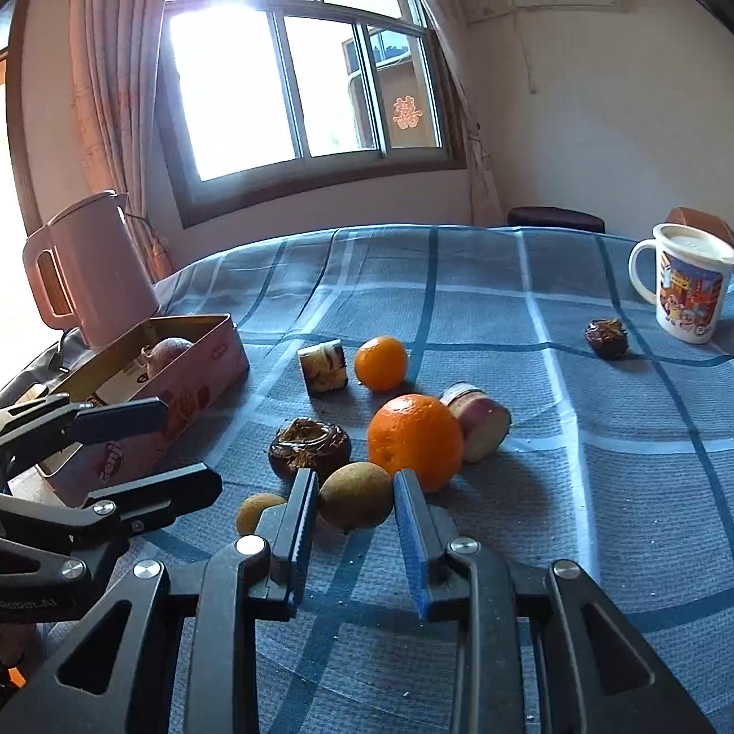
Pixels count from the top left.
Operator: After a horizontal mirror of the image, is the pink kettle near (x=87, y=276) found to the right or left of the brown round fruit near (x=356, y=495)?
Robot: right
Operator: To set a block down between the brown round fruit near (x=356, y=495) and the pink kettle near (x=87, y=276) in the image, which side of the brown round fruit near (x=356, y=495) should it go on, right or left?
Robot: left
